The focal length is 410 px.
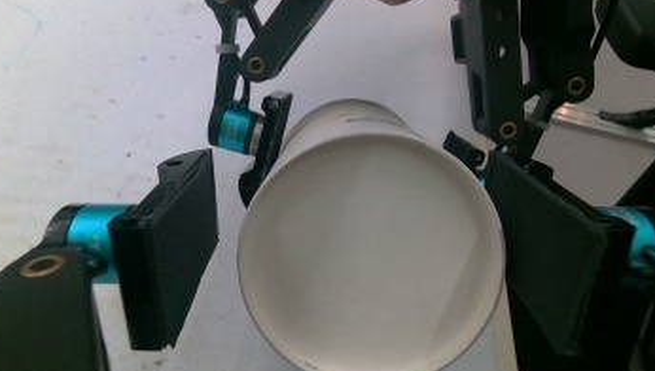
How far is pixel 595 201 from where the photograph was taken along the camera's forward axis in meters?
0.988

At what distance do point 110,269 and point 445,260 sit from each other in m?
0.065

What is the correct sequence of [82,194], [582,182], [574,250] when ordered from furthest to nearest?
[582,182] > [82,194] > [574,250]

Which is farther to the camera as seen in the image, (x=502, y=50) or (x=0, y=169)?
(x=0, y=169)

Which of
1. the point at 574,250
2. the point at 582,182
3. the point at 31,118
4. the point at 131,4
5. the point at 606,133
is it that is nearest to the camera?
the point at 574,250

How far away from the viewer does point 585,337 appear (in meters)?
0.075

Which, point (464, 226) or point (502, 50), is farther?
point (502, 50)

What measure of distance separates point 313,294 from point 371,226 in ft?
0.059

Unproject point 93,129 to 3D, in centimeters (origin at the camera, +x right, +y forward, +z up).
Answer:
(-13.5, 23.1, 3.2)

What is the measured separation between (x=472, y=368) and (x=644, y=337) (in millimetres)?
127

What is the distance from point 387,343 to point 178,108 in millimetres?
208

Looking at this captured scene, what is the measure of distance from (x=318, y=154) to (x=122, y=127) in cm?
19.8

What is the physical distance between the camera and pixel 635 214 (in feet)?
0.267

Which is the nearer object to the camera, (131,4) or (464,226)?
(464,226)

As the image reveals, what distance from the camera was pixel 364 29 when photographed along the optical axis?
317 mm

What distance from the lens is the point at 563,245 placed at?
0.079 meters

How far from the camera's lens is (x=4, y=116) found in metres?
0.228

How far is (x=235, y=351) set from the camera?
0.176m

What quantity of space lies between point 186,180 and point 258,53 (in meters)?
0.050

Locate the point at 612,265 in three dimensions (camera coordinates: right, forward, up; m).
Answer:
(0.048, 0.072, -0.014)

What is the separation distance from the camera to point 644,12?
0.998 ft

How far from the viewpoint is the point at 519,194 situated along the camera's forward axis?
0.092m

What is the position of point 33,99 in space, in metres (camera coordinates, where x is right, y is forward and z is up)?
(-0.177, 0.237, 0.052)
